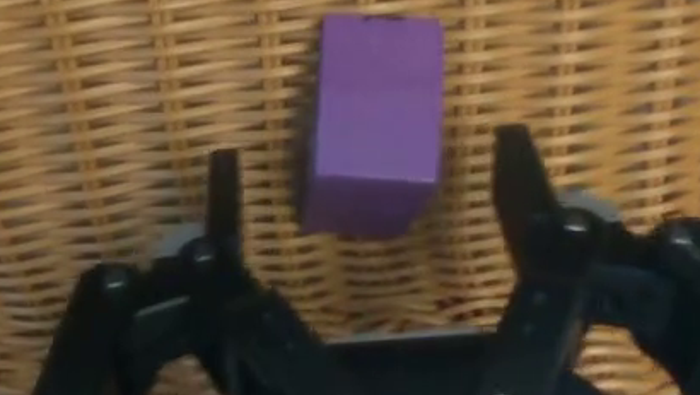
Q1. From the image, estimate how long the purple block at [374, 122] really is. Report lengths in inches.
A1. 2.4 in

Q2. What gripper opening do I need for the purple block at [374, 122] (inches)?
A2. 1.3 in

